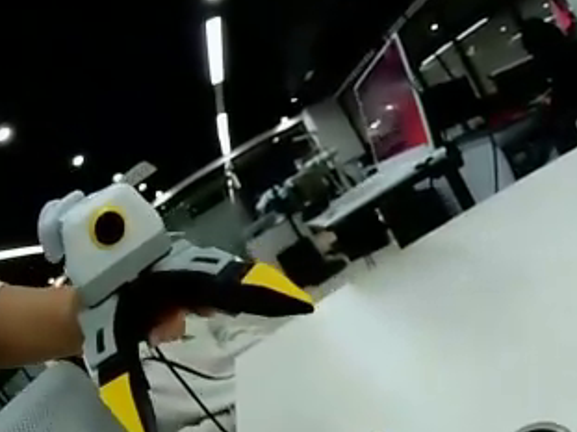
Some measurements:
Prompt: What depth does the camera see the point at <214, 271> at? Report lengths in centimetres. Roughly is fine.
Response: About 25 cm

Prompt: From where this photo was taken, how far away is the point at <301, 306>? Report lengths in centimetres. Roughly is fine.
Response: About 22 cm

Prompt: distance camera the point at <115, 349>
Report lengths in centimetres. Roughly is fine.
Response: About 20 cm

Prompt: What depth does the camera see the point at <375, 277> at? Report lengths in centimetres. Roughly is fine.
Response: About 57 cm

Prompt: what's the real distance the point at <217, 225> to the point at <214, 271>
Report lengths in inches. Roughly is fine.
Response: About 177 in

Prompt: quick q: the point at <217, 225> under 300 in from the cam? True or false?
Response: True

